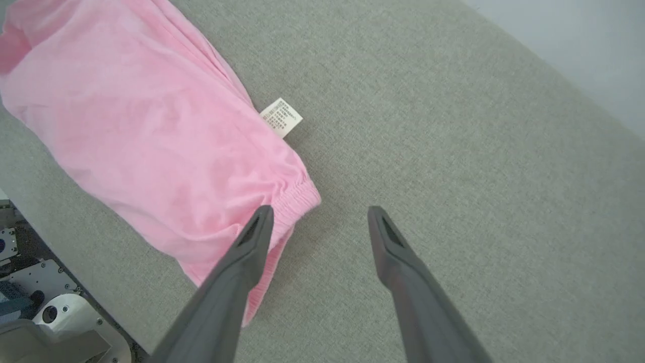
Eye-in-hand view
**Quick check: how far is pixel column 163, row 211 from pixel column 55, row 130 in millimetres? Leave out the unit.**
120

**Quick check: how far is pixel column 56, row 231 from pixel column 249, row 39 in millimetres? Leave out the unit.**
241

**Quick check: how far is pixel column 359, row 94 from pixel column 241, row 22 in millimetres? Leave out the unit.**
134

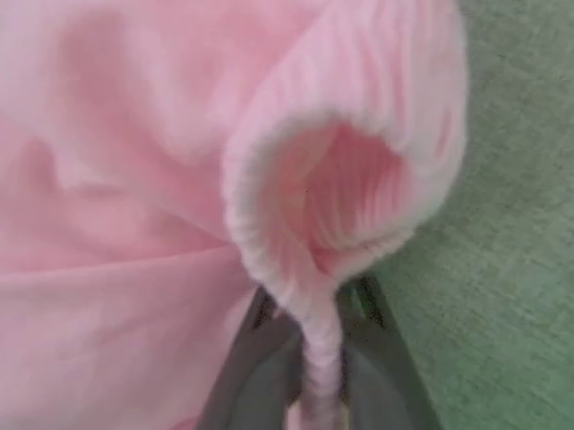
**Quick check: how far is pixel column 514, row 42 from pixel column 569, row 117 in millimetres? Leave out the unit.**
16

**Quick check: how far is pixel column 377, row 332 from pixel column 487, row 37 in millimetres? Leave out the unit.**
55

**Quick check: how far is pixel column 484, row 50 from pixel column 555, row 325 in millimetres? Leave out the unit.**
50

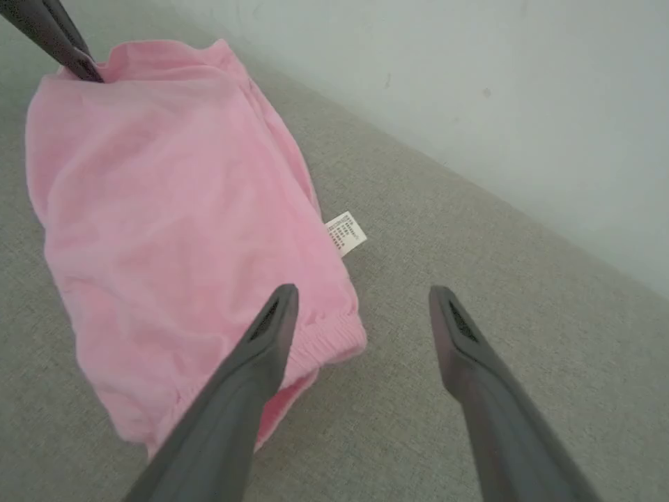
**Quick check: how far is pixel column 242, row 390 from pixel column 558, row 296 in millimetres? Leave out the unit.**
295

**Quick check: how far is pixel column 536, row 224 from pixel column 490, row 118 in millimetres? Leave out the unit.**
160

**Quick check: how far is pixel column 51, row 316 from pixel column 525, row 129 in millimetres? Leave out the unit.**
471

